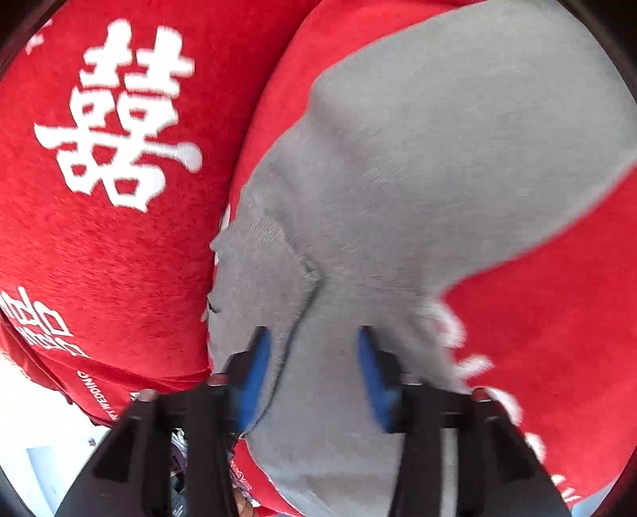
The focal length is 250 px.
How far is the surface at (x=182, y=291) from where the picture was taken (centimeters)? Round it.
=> 36
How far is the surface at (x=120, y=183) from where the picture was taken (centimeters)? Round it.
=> 18
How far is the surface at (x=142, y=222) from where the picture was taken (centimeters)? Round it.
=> 23
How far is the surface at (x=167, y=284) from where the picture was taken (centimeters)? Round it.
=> 33
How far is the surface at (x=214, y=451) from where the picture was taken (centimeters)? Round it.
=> 5
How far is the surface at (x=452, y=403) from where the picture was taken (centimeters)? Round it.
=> 7
